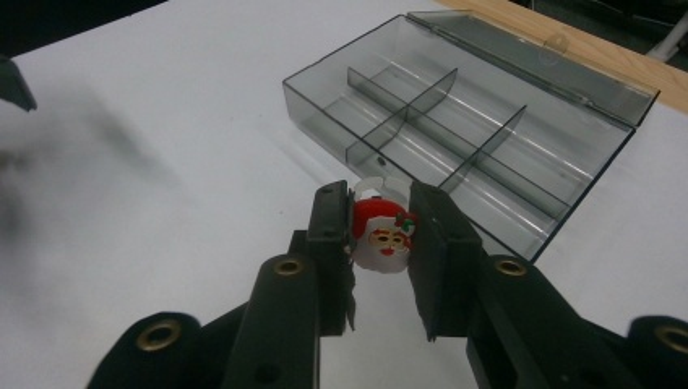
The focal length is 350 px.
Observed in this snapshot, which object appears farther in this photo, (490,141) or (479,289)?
(490,141)

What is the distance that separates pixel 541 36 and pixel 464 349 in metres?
0.346

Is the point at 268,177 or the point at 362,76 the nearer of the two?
the point at 268,177

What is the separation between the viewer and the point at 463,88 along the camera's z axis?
10.97 inches

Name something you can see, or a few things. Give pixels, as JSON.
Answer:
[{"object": "Santa ring", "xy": [383, 237]}]

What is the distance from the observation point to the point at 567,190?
229mm

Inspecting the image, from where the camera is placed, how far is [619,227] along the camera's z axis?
218 mm

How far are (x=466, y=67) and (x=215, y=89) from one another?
0.204m

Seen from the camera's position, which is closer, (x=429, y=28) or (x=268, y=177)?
(x=268, y=177)

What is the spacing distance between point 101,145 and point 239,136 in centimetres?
10.3

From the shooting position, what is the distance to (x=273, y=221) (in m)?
0.224

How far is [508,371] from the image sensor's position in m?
0.061

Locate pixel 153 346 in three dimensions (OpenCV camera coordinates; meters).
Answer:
(-0.030, 0.024, 0.055)

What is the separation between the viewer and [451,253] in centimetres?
6.9

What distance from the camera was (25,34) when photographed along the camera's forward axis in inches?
13.73

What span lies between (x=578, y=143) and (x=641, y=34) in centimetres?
176.2

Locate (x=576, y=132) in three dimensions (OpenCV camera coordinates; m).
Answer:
(0.155, -0.041, 0.233)

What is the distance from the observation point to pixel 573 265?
20.5 centimetres
